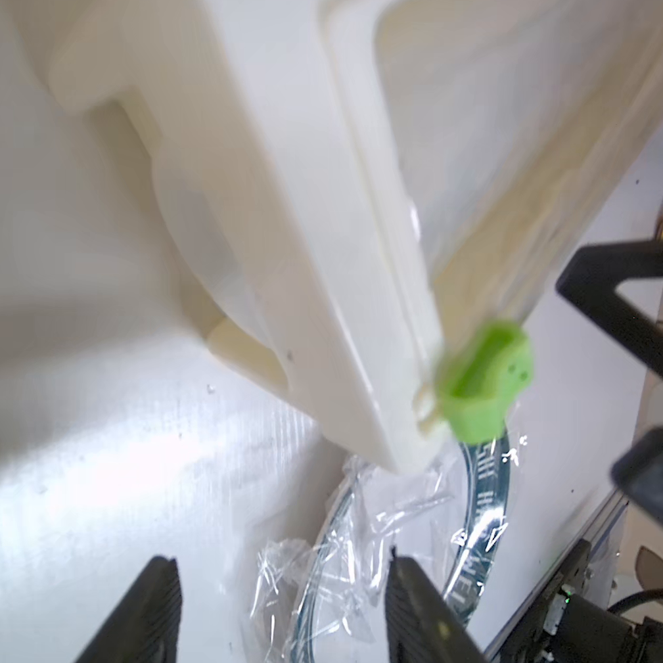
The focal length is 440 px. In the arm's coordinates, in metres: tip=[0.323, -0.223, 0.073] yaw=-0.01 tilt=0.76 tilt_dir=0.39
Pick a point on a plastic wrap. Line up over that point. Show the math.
Plastic wrap: at (315, 634)
Going straight down, the gripper lands at: (163, 473)
Error right in the image ~ 0.070 m
Error up in the image ~ -0.102 m
Image right, in the arm's axes = (cos(yaw), sin(yaw)) = (cos(-0.01), sin(-0.01)) = (1.000, -0.010)
Image up, in the arm's axes = (-sin(yaw), cos(yaw)) = (0.010, 1.000)
Move = error right * image right + error up * image up = 0.070 * (1.000, -0.010) + (-0.102) * (0.010, 1.000) = (0.069, -0.103) m
New position = tip + move = (0.323, -0.223) + (0.069, -0.103) = (0.392, -0.326) m
Length of the move = sqrt(0.069**2 + (-0.103)**2) = 0.124 m
Lined up before the move (within 0.02 m)? 0.124 >= 0.02, so no
